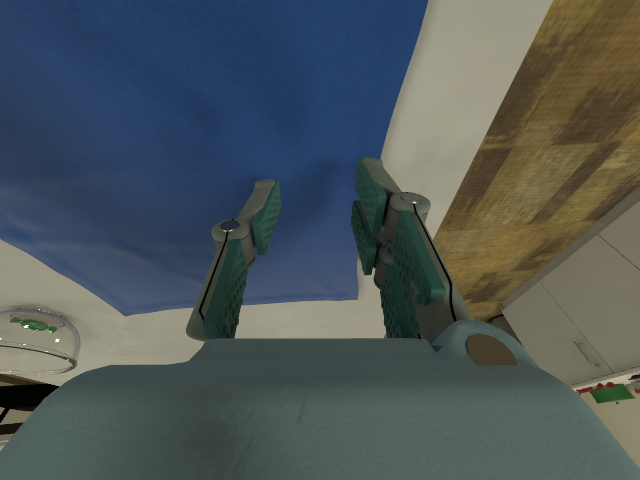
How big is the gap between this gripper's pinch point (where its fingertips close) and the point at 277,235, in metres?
0.11

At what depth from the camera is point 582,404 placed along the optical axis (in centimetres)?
3.3

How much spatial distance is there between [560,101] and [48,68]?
4.533 feet

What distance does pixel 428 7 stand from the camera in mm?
123

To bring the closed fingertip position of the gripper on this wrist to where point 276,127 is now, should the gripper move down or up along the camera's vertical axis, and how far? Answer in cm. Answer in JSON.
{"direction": "up", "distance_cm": 5.8}

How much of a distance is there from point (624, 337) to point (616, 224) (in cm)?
64.0

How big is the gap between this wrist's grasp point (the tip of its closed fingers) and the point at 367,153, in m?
0.07

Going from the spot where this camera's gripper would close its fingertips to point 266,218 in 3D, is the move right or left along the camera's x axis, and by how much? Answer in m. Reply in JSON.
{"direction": "left", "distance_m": 0.023}

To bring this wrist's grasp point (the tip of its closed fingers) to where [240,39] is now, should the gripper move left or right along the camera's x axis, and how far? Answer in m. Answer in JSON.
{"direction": "left", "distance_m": 0.040}

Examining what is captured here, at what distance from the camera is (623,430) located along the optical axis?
1.73 m

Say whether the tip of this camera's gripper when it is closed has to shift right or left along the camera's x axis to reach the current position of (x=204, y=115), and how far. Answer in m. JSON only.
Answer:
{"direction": "left", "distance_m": 0.071}

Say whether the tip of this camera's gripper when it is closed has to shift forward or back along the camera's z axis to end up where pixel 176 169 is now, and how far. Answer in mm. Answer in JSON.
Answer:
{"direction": "forward", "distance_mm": 45}

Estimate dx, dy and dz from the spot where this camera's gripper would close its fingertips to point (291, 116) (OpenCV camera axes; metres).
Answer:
(-0.017, -0.062, 0.024)

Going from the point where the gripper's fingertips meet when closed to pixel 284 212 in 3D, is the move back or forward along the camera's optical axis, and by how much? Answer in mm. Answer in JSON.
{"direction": "forward", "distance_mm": 84}

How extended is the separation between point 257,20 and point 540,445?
6.75 inches

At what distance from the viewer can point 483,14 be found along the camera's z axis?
127 millimetres

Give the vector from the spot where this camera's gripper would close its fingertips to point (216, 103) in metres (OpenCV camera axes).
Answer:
(-0.062, -0.066, 0.015)

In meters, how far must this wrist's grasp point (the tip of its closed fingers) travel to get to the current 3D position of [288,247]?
0.13

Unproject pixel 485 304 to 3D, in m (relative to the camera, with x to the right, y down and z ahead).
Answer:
(1.569, 0.611, 2.242)

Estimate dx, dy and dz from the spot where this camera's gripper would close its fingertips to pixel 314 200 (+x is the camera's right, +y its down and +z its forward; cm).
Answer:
(-0.3, -1.7, 7.6)
